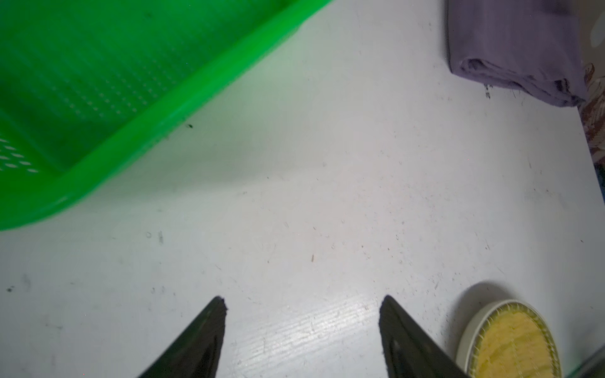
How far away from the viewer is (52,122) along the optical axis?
189 mm

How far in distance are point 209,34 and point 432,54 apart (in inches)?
13.59

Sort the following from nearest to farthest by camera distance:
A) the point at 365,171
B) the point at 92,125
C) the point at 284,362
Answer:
1. the point at 92,125
2. the point at 284,362
3. the point at 365,171

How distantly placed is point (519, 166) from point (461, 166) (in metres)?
0.15

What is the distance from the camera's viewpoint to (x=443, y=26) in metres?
0.37

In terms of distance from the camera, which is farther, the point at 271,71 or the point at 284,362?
the point at 271,71

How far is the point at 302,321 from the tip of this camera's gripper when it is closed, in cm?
16.8

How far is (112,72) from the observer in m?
0.21

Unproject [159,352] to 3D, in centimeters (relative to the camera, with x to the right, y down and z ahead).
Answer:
(-13.0, 14.3, 19.5)

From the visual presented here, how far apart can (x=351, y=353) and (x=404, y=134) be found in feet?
0.91

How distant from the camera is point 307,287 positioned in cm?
24.2

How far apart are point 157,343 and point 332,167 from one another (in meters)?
0.24

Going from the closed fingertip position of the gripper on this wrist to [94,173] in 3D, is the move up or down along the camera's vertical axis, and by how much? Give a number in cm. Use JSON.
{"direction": "up", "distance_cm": 5.7}

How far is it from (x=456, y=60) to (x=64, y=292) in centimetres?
56.3

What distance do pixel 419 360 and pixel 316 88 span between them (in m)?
0.27

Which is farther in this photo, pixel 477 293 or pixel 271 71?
pixel 477 293

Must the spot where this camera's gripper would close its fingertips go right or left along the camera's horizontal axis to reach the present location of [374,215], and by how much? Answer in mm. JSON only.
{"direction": "right", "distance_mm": 98}

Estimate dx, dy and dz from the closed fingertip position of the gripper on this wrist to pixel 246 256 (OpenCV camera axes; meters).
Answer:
(-0.058, 0.021, 0.133)

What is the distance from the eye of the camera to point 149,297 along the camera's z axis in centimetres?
19.7

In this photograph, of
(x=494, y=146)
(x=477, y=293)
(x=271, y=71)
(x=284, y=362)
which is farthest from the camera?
(x=494, y=146)

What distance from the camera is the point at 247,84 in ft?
0.82

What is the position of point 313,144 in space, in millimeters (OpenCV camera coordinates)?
(15, -47, 267)

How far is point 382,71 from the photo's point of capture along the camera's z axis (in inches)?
12.44

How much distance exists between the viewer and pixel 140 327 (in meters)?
0.19

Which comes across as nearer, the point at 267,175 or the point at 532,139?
the point at 267,175

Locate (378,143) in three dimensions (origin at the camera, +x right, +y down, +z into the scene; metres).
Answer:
(0.107, -0.053, 0.297)

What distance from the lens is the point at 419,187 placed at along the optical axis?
0.31m
